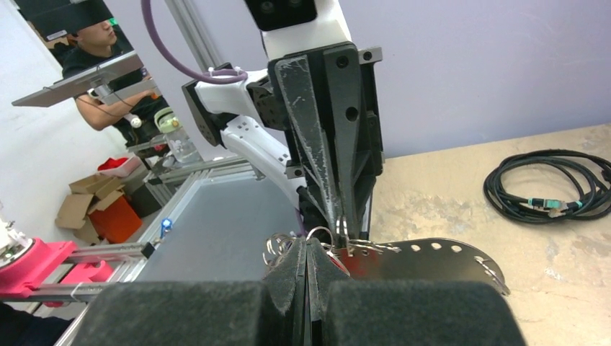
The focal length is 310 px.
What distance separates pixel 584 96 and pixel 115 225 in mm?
2657

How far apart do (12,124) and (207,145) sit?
191.9 centimetres

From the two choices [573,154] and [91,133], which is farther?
[91,133]

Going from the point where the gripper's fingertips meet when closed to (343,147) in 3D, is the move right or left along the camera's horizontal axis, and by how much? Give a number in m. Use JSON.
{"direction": "right", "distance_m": 0.022}

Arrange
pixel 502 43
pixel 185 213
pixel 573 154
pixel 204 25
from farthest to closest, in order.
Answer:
pixel 185 213 → pixel 204 25 → pixel 502 43 → pixel 573 154

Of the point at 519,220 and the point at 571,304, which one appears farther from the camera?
the point at 519,220

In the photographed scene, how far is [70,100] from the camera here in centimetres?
243.7

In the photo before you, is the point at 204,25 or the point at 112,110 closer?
the point at 204,25

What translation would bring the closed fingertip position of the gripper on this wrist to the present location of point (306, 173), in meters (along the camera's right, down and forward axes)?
(-0.002, -0.029, 0.090)

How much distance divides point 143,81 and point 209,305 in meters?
1.198

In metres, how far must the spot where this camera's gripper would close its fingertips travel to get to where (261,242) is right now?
0.506

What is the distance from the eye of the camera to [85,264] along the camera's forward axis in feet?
2.545

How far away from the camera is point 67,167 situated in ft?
7.690

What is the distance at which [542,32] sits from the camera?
0.539m

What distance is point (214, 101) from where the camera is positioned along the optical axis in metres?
0.487

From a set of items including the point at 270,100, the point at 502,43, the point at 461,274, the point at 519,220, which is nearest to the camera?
the point at 461,274

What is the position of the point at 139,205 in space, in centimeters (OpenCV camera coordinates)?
(-136.3, 22.0, 246.4)

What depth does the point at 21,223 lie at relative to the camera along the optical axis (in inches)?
79.67

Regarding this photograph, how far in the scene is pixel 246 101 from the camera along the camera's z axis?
401 millimetres

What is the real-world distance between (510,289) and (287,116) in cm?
38.3

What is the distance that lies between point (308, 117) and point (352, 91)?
0.104 feet

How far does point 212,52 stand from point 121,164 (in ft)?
7.485

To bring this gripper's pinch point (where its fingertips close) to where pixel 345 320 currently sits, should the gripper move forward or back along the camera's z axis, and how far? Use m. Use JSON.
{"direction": "back", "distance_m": 0.115}

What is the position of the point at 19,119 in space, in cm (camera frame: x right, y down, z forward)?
(-197.5, -39.2, 209.4)

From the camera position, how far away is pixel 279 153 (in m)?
0.510

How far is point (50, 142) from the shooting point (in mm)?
2259

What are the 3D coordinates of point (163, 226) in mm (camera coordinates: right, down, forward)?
(-372, 124, 785)
